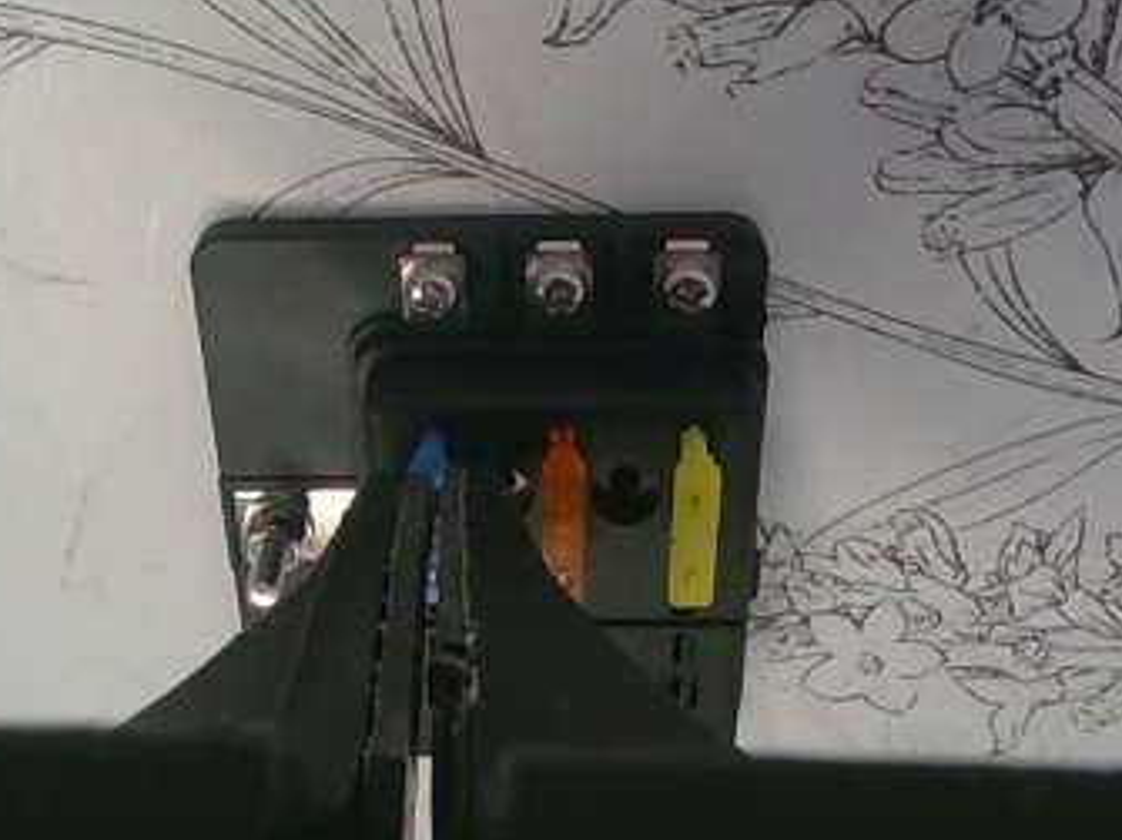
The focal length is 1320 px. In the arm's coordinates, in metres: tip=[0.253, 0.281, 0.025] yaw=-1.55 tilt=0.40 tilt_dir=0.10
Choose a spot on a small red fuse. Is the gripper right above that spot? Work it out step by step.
Small red fuse: pixel (564, 486)
Going straight down, the gripper lands at: (404, 437)
Error right in the picture ≈ 0.020 m
Error up in the picture ≈ -0.005 m
Picture right, in the arm's axes = (cos(yaw), sin(yaw)) = (cos(-1.55), sin(-1.55)) = (0.021, -1.000)
Picture up, in the arm's axes = (-sin(yaw), cos(yaw)) = (1.000, 0.021)
Move = error right · picture right + error up · picture up = 0.020 · (0.021, -1.000) + (-0.005) · (1.000, 0.021) = (-0.005, -0.020) m
Goal = tip + move = (0.253, 0.281) + (-0.005, -0.020) = (0.248, 0.261) m
Length of the move = √((-0.005)² + (-0.020)²) = 0.021 m
Lined up (within 0.02 m)? 0.021 ≥ 0.02, so no
